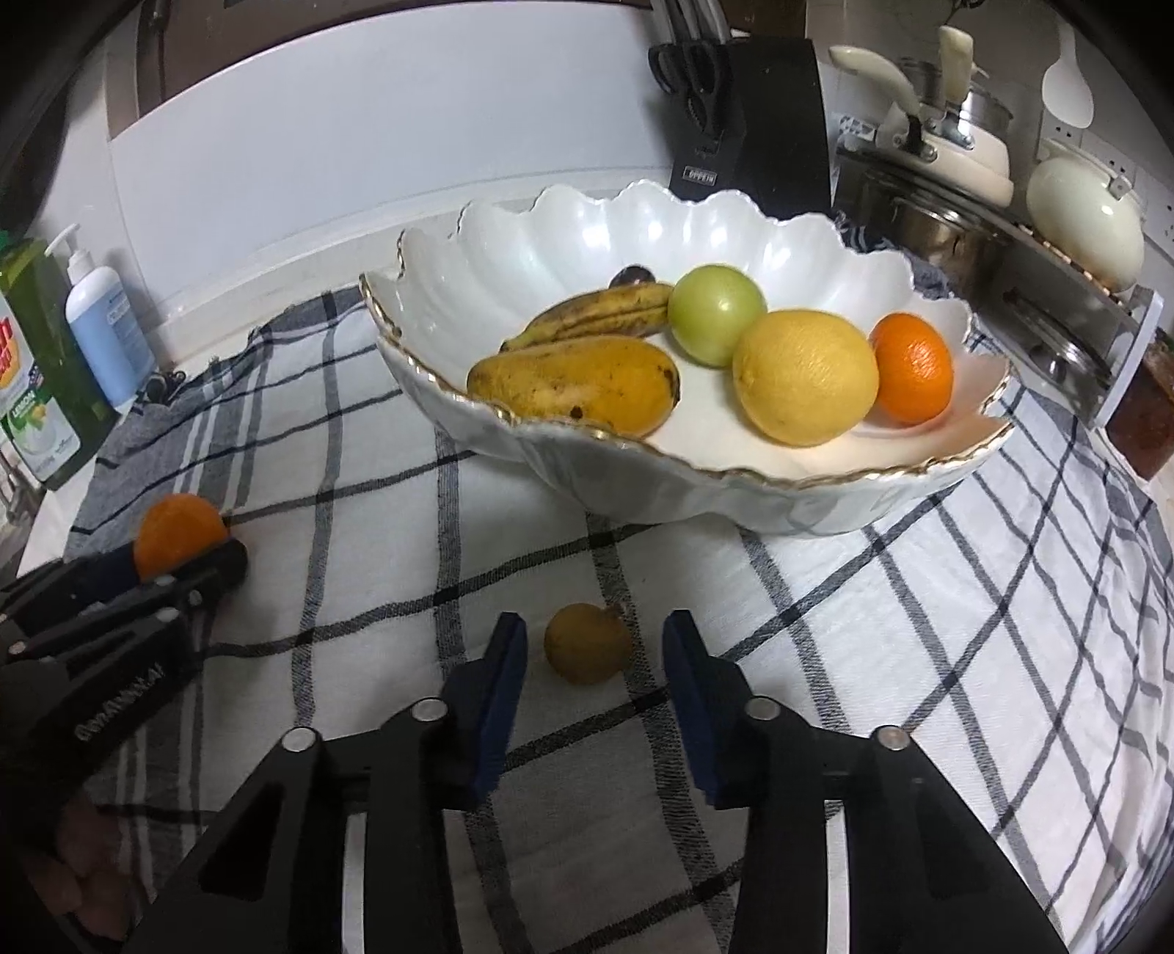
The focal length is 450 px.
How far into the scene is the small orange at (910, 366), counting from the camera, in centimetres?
Roughly 14.3 cm

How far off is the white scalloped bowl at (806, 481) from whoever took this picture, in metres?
Roughly 0.085 m

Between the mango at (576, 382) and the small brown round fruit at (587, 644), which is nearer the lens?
The small brown round fruit

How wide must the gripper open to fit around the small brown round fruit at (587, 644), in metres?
Roughly 0.023 m

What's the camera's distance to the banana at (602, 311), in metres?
Roughly 0.193 m

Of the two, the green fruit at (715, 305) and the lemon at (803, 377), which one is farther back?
The green fruit

